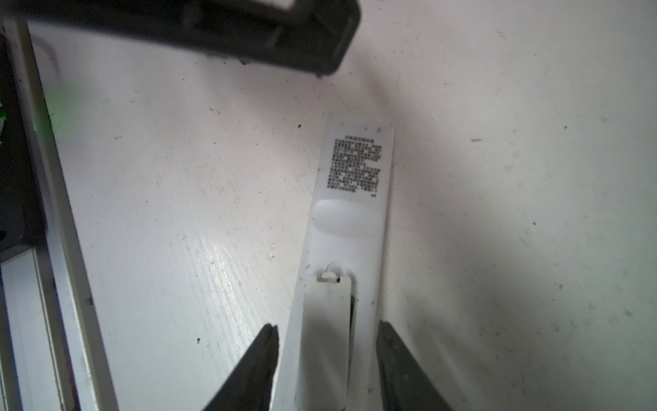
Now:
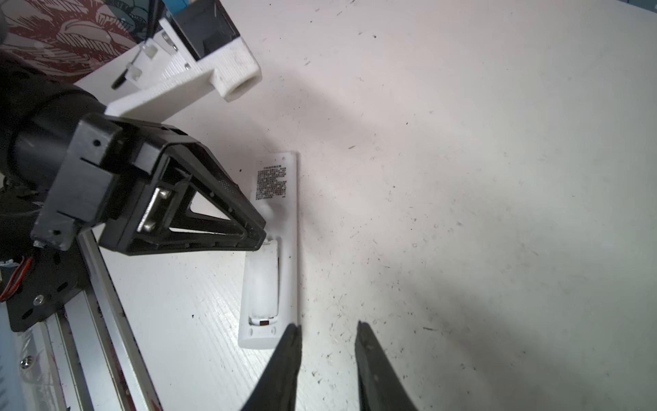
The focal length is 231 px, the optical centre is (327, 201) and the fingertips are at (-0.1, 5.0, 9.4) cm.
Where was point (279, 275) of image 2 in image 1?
[351, 342]
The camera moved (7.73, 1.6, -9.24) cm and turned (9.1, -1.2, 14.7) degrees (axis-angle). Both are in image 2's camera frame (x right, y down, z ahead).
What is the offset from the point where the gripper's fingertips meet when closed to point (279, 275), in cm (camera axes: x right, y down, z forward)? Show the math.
Same point in image 1: (351, 342)
Lens distortion: small
Corrected for the turn = (351, 342) rotated by (-9.1, 1.2, -14.7) degrees = (403, 385)
Parallax in x = 403 - 279 = 124 px
Pixels from centre = 403 - 327 = 76 px
Depth = (focal length * move right - pixels from centre * move ahead) / parallax = (231 * 7.73 - 76 * (-9.24)) / 124 = (1785.63 - (-702.24)) / 124 = 2487.87 / 124 = 20.1 cm
Right of the camera ≈ -4.2 cm
Down from the camera ≈ 6.0 cm
From the fingertips = (right, down, depth) - fingertips = (-4.2, 6.0, 20.1) - (-0.1, 5.0, 9.4) = (-4.1, 1.0, 10.7) cm
Between the fingers? no
